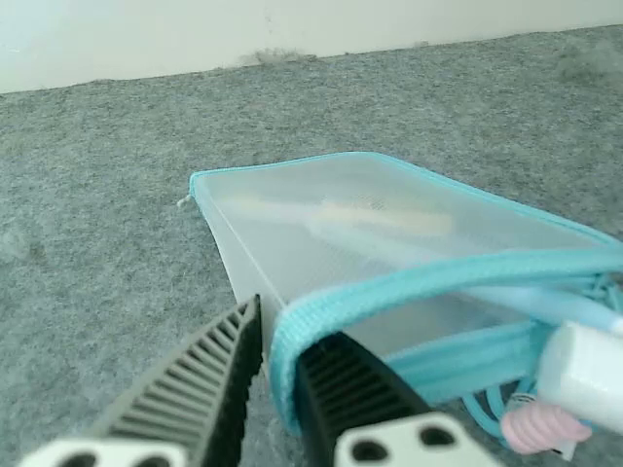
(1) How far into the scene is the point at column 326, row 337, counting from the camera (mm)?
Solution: 109 mm
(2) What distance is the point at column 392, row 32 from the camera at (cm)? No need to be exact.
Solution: 39 cm
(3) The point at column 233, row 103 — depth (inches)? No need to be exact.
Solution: 13 in
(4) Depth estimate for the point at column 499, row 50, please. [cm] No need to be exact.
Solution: 38 cm
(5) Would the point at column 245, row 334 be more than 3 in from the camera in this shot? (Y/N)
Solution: Y
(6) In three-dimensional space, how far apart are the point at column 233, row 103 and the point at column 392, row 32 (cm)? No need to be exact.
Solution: 17 cm
